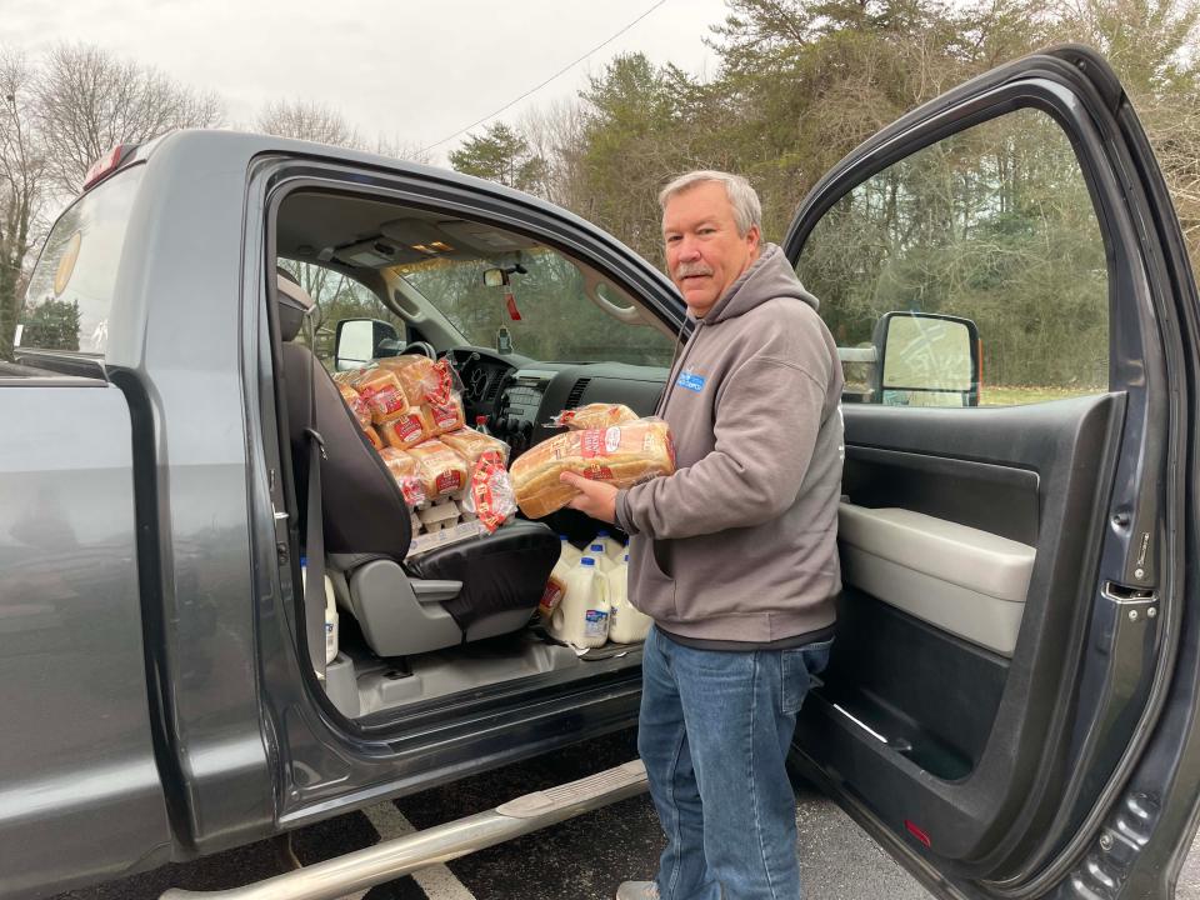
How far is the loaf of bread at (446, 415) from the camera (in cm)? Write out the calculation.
Edges: (427, 420), (464, 408)
Actual size: about 13.1 cm
Size in pixels = sqrt((464 - 427)^2 + (420 - 408)^2) = 39 px
Focal length: about 800 px
Depth = focal length * actual size / size in pixels = 800 * 13.1 / 39 = 268.7 cm
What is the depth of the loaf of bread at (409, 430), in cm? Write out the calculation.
Edges: (382, 442), (431, 417)
Actual size: about 17.5 cm
Size in pixels = sqrt((431 - 382)^2 + (442 - 417)^2) = 55 px
Depth = focal length * actual size / size in pixels = 800 * 17.5 / 55 = 254.5 cm
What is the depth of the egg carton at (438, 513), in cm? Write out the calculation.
Edges: (418, 529), (460, 512)
Actual size: about 14.3 cm
Size in pixels = sqrt((460 - 418)^2 + (529 - 512)^2) = 45 px
Depth = focal length * actual size / size in pixels = 800 * 14.3 / 45 = 254.2 cm
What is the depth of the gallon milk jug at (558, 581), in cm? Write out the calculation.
Edges: (572, 544), (545, 624)
Actual size: about 27.5 cm
Size in pixels = sqrt((572 - 545)^2 + (624 - 544)^2) = 84 px
Depth = focal length * actual size / size in pixels = 800 * 27.5 / 84 = 261.9 cm
